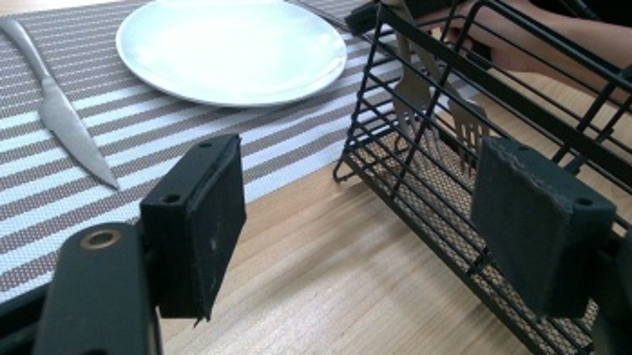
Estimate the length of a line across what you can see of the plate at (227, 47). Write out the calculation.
Real span ≈ 19.4 cm
Edge pixels: (118, 48), (344, 48)
Apparent span = 344 - 118 = 226 px
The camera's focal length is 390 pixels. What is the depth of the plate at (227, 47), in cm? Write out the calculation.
Distance = focal length * real span / apparent span = 390 * 19.4 / 226 = 33.5 cm
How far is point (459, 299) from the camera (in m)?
0.228
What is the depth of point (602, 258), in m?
0.071
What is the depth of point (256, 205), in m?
0.250
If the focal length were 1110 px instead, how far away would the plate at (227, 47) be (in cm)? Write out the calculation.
Distance = focal length * real span / apparent span = 1110 * 19.4 / 226 = 95.3 cm
